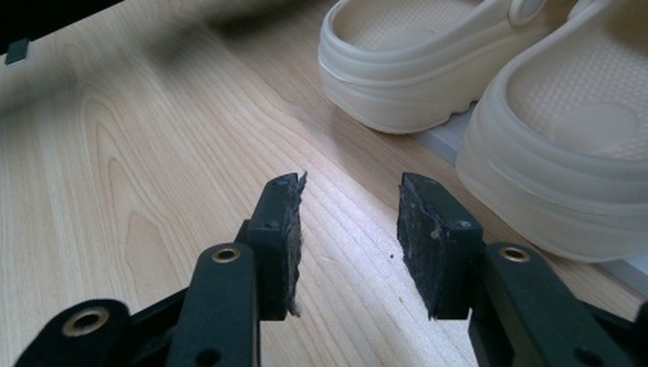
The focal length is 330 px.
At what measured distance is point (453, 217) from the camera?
3.05 inches

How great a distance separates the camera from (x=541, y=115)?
5.68 inches

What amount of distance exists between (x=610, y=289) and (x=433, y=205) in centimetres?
11.8

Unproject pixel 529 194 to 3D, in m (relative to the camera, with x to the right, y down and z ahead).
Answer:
(0.074, 0.004, 0.119)

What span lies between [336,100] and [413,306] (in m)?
0.115

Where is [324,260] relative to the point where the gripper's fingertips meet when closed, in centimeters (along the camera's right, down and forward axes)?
(-0.8, 3.3, 5.7)

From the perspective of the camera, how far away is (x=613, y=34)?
15.7cm

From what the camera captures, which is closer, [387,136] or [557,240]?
[557,240]

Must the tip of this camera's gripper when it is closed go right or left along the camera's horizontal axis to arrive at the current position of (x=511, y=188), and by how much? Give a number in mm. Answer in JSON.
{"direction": "right", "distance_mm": 61}

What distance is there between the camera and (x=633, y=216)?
0.108 m

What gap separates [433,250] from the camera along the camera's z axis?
81 mm

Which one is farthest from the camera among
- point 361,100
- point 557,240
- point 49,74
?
point 49,74

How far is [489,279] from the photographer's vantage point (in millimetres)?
67

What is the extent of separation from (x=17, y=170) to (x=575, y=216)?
1.137 feet

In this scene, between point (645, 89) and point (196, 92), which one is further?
point (196, 92)

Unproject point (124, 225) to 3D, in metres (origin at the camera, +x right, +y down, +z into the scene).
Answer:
(-0.122, 0.026, 0.203)

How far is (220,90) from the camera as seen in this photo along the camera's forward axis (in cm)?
26.4

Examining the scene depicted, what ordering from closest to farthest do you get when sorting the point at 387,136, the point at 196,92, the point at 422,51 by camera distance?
1. the point at 422,51
2. the point at 387,136
3. the point at 196,92

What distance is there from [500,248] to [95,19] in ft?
1.574

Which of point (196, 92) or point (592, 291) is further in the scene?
point (196, 92)

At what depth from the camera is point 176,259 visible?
0.601 ft

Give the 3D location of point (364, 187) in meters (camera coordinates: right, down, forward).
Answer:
(0.024, 0.002, 0.191)

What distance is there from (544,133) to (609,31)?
0.222 feet

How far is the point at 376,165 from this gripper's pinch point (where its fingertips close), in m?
0.090

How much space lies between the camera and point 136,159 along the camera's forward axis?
23.5cm

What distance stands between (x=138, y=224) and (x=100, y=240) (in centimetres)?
2.4

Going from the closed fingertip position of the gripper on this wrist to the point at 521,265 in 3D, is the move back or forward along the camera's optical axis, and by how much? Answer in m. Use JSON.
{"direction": "back", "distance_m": 0.046}
